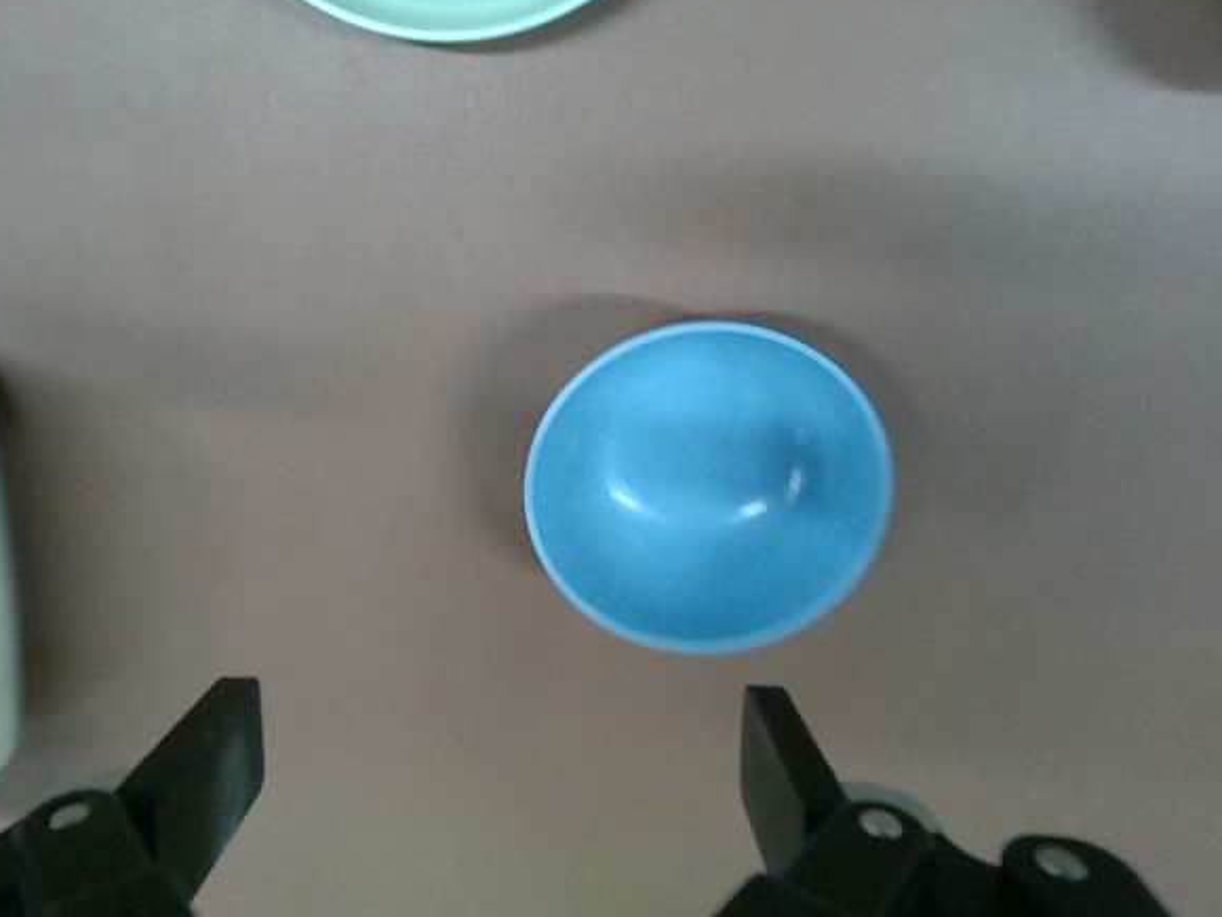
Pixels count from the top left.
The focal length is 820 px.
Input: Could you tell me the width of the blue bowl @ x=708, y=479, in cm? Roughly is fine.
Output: 14 centimetres.
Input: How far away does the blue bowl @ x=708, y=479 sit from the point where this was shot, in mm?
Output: 356 millimetres.
